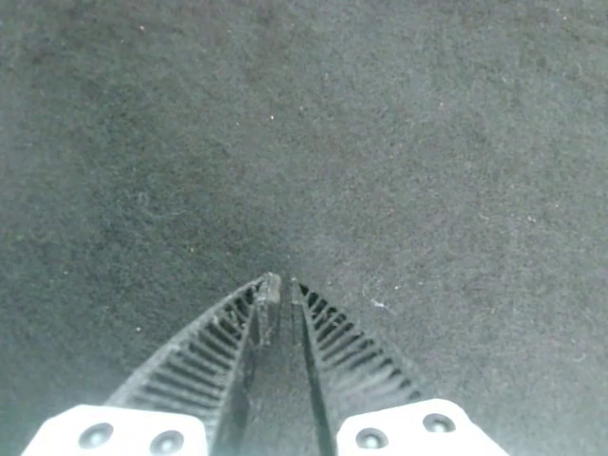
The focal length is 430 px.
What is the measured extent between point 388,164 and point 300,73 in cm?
4.4

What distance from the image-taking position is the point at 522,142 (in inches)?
5.68

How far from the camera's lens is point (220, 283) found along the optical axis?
0.138m

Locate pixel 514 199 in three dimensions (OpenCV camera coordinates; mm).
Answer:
(66, -9, 142)

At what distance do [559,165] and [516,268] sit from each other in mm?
37

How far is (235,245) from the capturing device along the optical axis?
141 millimetres

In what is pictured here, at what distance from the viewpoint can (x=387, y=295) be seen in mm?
138

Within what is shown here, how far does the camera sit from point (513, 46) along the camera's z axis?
14.8cm

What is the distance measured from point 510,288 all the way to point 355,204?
5.7 centimetres

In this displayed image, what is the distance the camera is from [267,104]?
14.9 cm

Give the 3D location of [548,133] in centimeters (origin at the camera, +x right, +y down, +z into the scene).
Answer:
(7.9, -3.2, 14.5)

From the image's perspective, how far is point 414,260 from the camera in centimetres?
14.0

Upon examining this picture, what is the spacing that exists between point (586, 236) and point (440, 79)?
7.1 centimetres

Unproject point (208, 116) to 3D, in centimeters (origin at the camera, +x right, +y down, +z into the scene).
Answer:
(-3.7, -3.9, 14.9)

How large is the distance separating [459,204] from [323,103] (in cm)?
5.8

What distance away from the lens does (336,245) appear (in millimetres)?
142

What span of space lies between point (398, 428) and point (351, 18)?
0.130m

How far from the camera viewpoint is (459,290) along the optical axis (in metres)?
0.138
